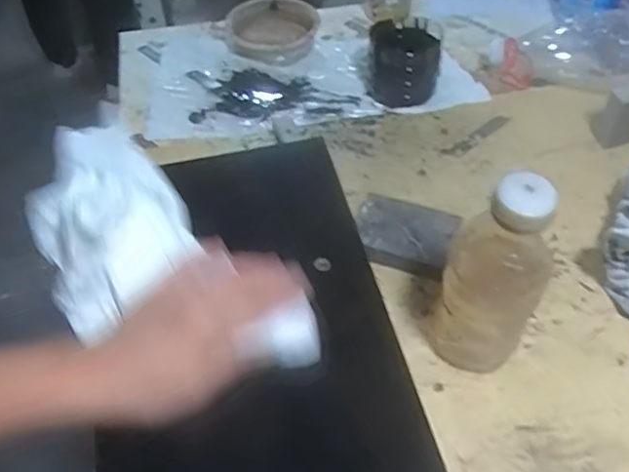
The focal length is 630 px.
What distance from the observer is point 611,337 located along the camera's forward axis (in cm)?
57.6

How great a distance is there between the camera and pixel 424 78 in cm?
79.2

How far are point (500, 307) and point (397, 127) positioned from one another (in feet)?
1.142

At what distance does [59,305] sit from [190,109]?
1.367 feet

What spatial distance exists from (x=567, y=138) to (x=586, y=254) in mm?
169

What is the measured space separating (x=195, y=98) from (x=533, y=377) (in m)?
0.543

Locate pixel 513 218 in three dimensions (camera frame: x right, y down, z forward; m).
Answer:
(0.126, -0.011, 0.402)

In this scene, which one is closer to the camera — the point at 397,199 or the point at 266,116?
the point at 397,199

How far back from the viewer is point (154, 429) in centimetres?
40.6

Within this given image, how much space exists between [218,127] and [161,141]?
0.239ft

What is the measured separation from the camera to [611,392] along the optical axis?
0.540m

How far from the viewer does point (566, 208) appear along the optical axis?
2.209ft

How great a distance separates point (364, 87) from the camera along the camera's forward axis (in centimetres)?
84.0

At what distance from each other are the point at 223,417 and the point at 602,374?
334 millimetres

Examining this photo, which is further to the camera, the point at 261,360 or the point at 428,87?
the point at 428,87

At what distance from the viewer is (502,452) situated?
51.2 cm

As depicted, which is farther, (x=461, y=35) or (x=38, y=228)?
(x=461, y=35)

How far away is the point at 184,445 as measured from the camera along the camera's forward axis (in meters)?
0.419

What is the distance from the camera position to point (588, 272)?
0.623m

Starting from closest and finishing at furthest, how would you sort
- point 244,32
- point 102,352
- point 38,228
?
point 102,352
point 38,228
point 244,32

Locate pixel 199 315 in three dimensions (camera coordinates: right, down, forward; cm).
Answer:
(-7.8, 5.4, 43.1)

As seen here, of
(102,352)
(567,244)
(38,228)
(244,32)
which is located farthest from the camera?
(244,32)

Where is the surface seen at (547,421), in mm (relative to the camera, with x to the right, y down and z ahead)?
(193, 154, 526)
